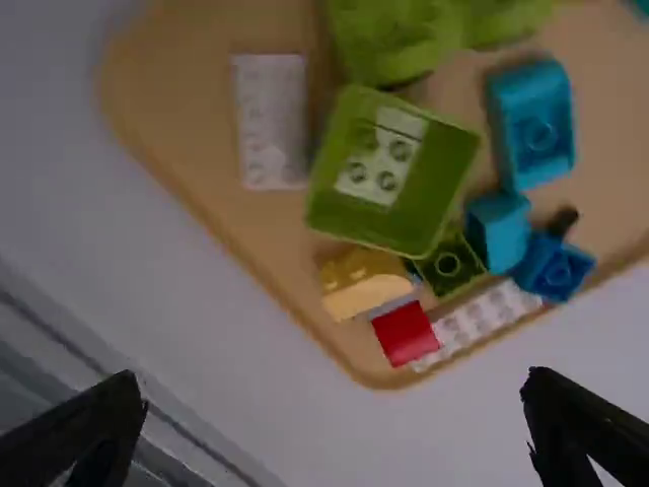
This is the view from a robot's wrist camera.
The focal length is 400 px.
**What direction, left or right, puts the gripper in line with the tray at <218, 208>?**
Left

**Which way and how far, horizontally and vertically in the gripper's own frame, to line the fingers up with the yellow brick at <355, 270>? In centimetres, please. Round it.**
Right: 1 centimetre, down: 3 centimetres

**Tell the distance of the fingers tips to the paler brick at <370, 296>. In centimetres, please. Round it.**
12 centimetres

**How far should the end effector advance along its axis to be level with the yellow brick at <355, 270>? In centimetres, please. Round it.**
12 centimetres

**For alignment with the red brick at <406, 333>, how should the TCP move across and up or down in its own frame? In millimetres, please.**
Right: 43 millimetres / down: 79 millimetres

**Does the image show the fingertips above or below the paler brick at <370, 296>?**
Below

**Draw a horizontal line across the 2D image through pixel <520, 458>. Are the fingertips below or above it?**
Above

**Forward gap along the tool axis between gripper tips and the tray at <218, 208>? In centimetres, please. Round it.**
13 centimetres

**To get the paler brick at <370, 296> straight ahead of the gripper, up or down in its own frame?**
Down

